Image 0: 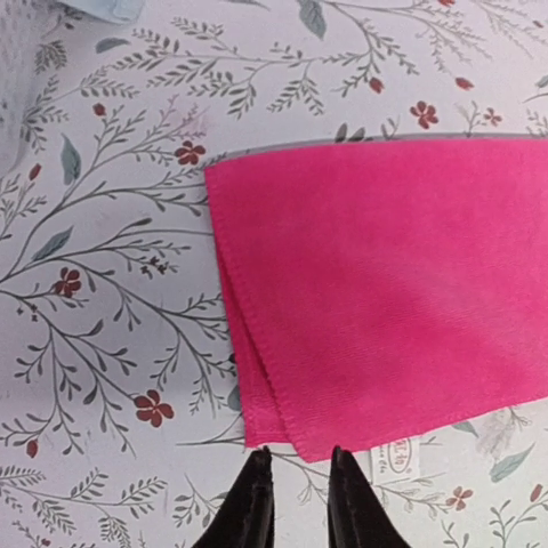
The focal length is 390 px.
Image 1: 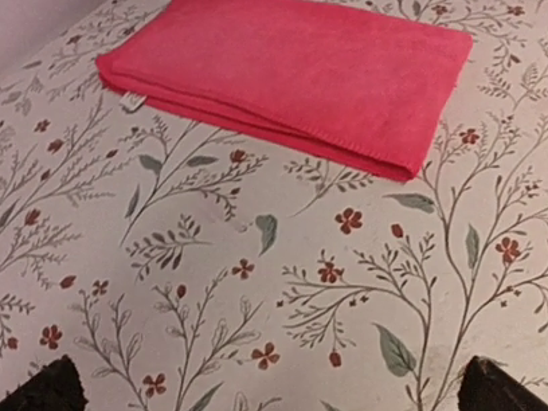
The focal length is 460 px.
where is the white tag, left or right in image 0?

right

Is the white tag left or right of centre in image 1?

left

